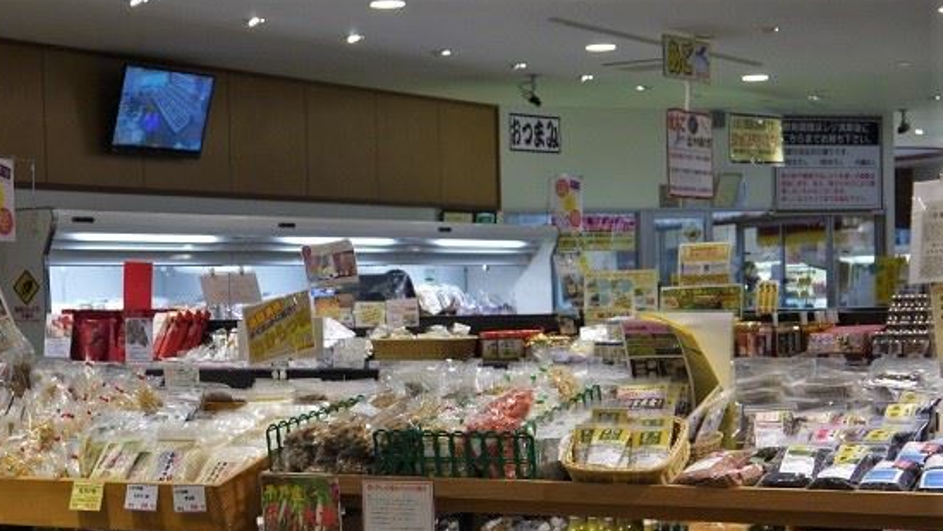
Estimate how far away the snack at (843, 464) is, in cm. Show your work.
Endpoints: (811, 487), (873, 451)
Real size ≈ 16.0 cm
Size in the image = sqrt((873 - 811)^2 + (487 - 451)^2) = 72 px
Focal length ≈ 1970 px
Distance = focal length * real size / size in the image = 1970 * 16.0 / 72 = 437.8 cm
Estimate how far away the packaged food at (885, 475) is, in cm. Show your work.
Endpoints: (860, 478), (916, 480)
Real size ≈ 12.3 cm
Size in the image = sqrt((916 - 860)^2 + (480 - 478)^2) = 56 px
Distance = focal length * real size / size in the image = 1970 * 12.3 / 56 = 432.7 cm
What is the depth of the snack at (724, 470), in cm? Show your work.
Endpoints: (677, 475), (765, 471)
Real size ≈ 20.0 cm
Size in the image = sqrt((765 - 677)^2 + (475 - 471)^2) = 88 px
Distance = focal length * real size / size in the image = 1970 * 20.0 / 88 = 447.7 cm
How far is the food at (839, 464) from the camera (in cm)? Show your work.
Endpoints: (811, 487), (873, 452)
Real size ≈ 15.9 cm
Size in the image = sqrt((873 - 811)^2 + (487 - 452)^2) = 71 px
Distance = focal length * real size / size in the image = 1970 * 15.9 / 71 = 441.2 cm
